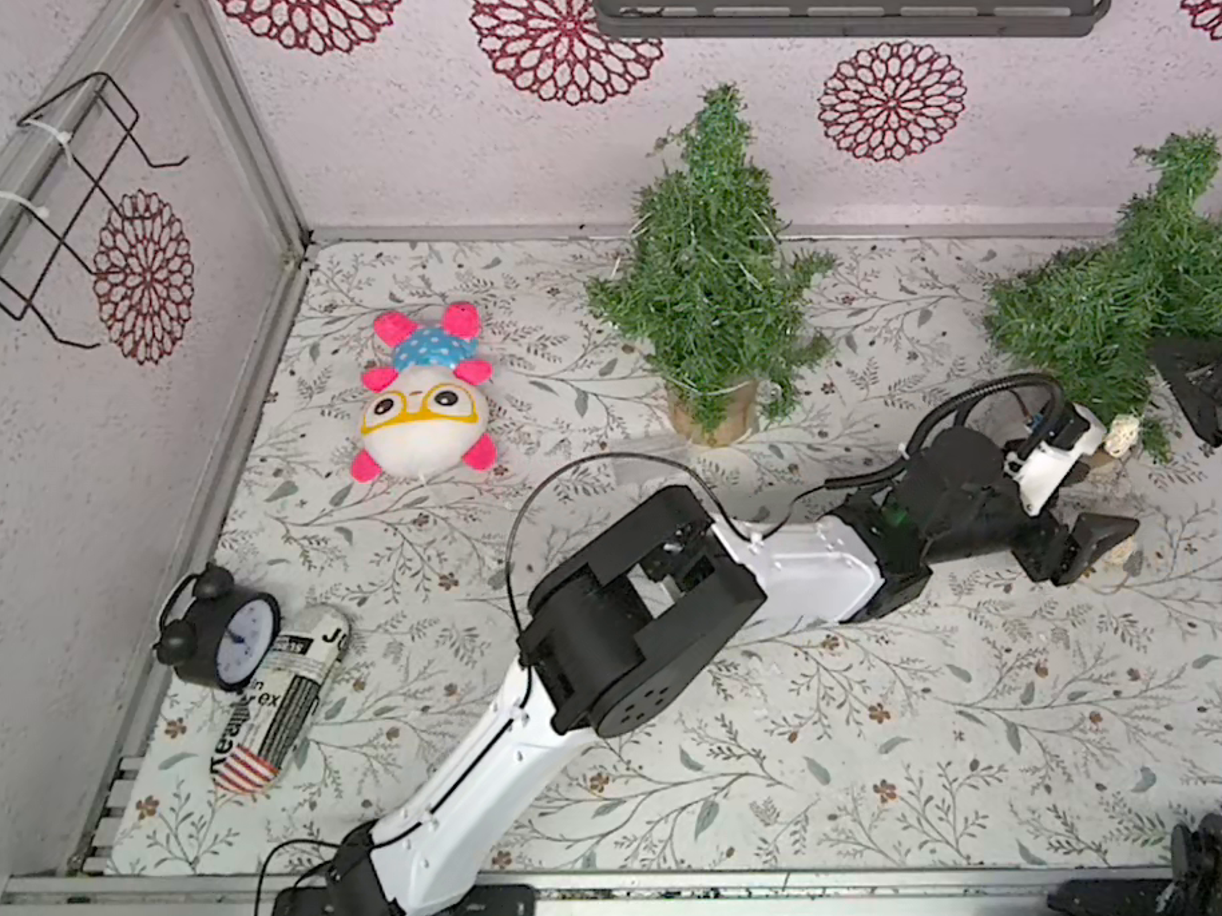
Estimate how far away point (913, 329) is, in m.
1.148
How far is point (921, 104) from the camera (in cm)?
115.4
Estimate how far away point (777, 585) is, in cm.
61.8
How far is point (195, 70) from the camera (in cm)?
104.8
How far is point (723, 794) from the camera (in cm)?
82.3
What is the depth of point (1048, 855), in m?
0.796
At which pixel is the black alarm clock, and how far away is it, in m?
(195, 611), 0.844 m
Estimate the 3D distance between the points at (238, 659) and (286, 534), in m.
0.135
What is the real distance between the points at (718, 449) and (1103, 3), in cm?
57.1
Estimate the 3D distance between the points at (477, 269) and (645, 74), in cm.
31.3
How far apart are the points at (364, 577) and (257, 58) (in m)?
0.572
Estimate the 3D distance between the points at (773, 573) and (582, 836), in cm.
35.5
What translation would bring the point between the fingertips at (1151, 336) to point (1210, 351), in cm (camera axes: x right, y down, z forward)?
2.8, 1.0, -3.3
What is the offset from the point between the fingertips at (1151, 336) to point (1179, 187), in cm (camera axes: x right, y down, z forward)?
3.1, -11.5, 2.1
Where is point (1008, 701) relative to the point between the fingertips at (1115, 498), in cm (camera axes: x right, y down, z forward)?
-9.1, 18.0, 0.9
